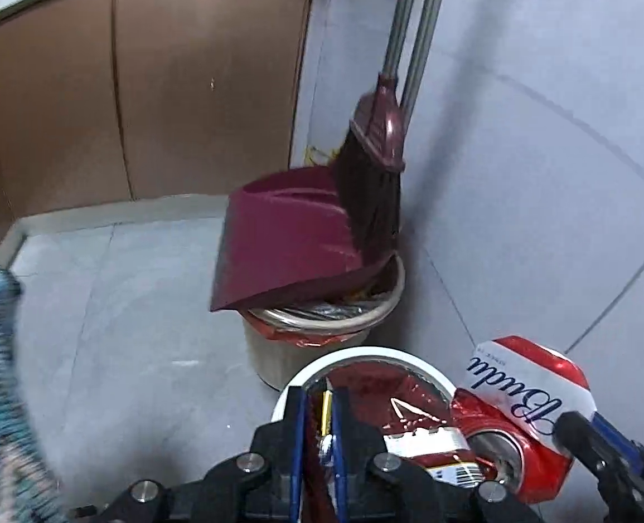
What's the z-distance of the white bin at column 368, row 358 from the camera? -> about 17 inches
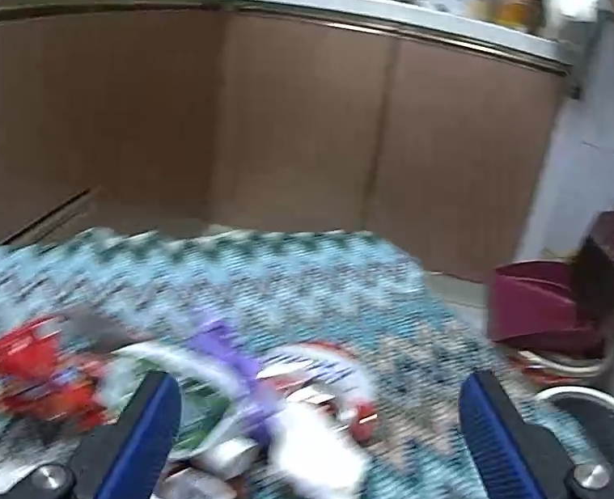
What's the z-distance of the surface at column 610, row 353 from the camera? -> about 33 inches
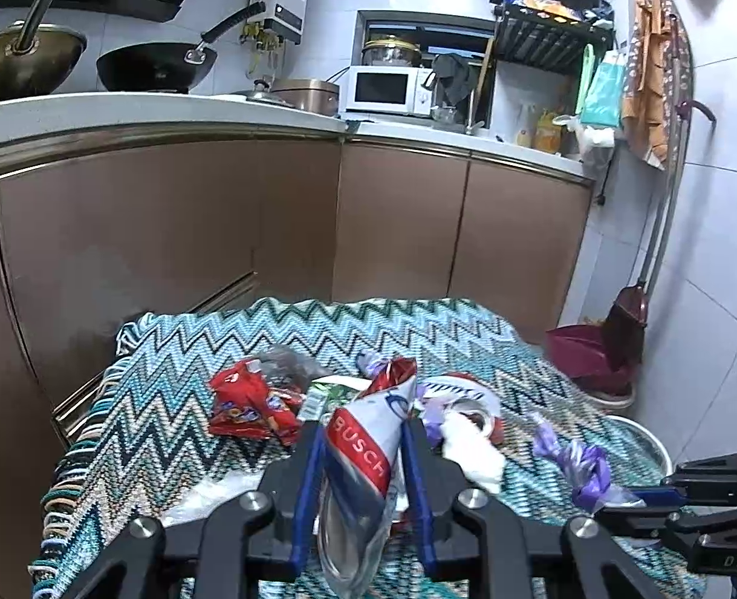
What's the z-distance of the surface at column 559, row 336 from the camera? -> about 38 inches
